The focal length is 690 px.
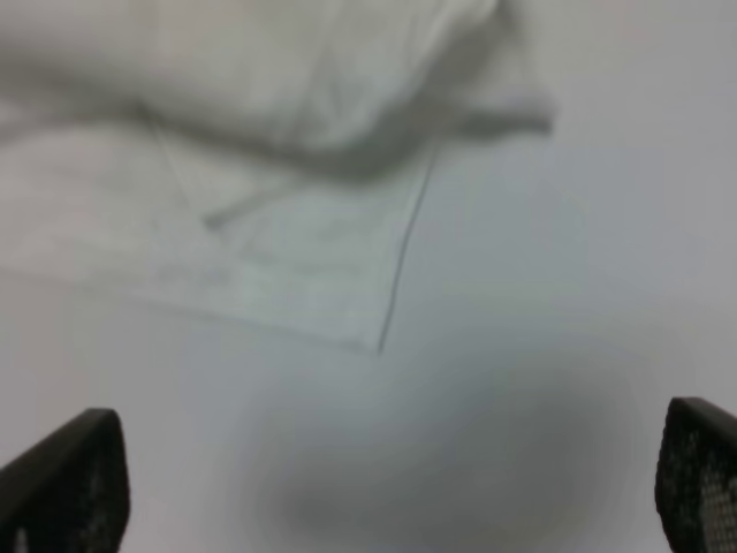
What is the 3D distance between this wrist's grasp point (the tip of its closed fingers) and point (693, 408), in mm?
49

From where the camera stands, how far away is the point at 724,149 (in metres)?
0.26

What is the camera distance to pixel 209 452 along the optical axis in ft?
0.81

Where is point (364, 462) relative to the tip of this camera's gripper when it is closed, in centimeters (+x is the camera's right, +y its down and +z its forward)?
(-0.5, 3.8, 14.4)

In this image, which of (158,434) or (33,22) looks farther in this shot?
(158,434)

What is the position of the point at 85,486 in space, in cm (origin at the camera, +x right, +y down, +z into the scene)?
(-4.1, 3.0, 10.3)

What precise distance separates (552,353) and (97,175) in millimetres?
173

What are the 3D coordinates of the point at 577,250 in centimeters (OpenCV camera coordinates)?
(7.7, -1.1, 25.5)

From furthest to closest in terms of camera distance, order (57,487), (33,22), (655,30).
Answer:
(655,30), (33,22), (57,487)

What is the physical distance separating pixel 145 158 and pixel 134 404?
0.08m

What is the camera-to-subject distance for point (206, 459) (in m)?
0.25

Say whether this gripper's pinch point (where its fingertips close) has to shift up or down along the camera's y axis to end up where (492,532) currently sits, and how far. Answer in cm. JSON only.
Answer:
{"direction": "down", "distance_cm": 7.4}

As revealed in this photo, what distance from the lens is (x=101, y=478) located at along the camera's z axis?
0.355 feet

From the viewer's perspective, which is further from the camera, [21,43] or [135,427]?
[135,427]

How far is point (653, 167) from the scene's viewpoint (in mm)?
250

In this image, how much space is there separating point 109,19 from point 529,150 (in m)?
0.14

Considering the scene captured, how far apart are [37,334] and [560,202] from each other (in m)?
0.18

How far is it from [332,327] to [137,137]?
88 mm

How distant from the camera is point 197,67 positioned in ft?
0.65

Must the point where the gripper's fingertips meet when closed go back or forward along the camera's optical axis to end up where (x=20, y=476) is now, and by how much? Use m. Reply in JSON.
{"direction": "back", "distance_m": 0.026}

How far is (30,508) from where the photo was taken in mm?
89

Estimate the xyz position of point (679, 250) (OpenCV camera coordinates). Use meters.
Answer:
(0.119, -0.012, 0.266)

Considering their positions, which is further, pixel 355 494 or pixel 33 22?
pixel 355 494

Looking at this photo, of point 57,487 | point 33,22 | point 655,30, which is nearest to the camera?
point 57,487

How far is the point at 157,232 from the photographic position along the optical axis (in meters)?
0.21

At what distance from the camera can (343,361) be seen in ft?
0.81

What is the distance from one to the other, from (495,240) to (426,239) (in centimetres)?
2.6
